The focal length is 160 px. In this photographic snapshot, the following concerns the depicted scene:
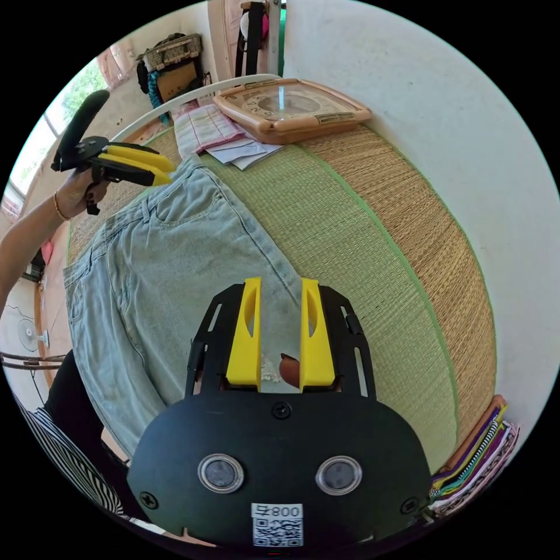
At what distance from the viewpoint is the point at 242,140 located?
283mm

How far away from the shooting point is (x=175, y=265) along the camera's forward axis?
23.4 cm

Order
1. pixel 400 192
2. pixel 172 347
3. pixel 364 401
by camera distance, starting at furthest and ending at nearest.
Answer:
pixel 400 192
pixel 172 347
pixel 364 401

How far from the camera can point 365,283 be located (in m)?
0.23

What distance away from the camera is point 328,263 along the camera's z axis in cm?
23.6

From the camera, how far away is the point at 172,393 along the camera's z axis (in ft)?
0.64

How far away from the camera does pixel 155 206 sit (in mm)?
255

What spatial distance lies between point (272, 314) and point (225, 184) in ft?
0.82

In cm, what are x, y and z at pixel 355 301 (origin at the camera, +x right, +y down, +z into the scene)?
(11.1, 2.6, 22.6)

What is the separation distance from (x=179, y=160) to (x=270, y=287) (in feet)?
1.25

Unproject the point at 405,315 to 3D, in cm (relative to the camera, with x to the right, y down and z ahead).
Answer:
(21.0, 5.3, 22.3)

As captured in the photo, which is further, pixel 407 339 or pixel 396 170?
pixel 396 170

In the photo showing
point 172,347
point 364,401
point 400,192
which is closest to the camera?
point 364,401

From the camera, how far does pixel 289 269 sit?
9.24 inches

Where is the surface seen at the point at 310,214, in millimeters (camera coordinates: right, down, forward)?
(49, -115, 251)

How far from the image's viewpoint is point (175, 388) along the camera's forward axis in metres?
0.20

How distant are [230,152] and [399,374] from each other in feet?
1.76

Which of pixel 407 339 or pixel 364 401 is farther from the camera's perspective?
pixel 407 339

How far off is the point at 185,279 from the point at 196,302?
42mm

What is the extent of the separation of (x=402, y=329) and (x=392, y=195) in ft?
0.87

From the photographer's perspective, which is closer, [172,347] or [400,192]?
[172,347]

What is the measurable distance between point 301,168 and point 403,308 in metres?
0.32

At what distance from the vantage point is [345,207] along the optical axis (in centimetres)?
25.4
